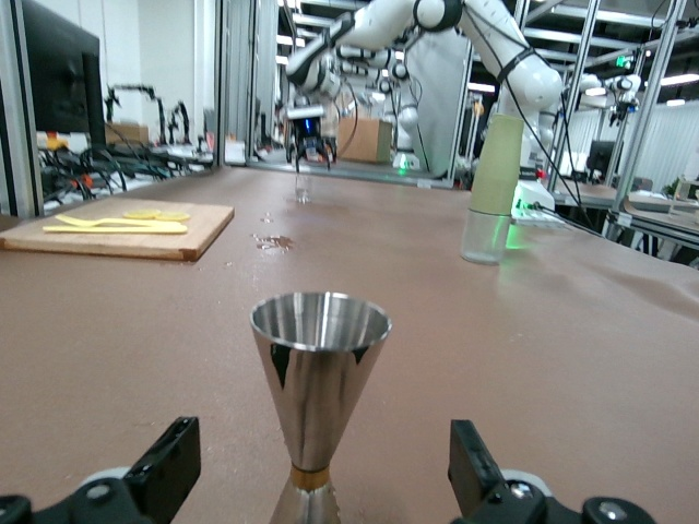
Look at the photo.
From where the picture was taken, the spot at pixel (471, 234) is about twenty-eight inches away.
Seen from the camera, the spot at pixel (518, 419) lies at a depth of eleven inches.
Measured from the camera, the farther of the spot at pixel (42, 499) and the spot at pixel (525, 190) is the spot at pixel (525, 190).
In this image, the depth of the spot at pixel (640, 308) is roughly twenty-two inches.
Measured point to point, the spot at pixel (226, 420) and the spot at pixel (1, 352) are seven inches apart.
